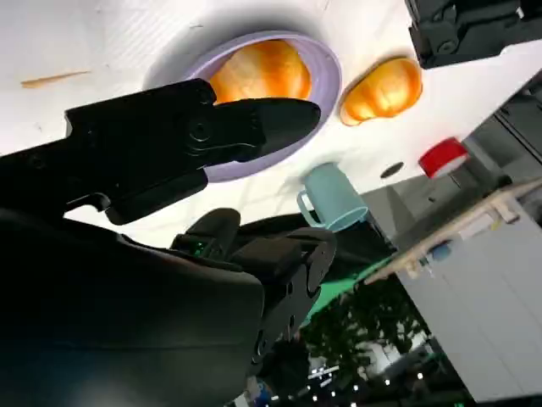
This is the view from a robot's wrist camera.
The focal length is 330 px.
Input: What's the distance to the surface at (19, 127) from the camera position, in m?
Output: 0.247 m
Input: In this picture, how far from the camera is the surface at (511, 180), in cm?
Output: 173.6 cm
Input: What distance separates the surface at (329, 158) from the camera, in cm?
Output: 53.1 cm
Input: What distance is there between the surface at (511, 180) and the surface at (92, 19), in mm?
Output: 2060 mm
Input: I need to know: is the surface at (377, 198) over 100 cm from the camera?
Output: Yes
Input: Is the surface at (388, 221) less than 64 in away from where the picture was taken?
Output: No
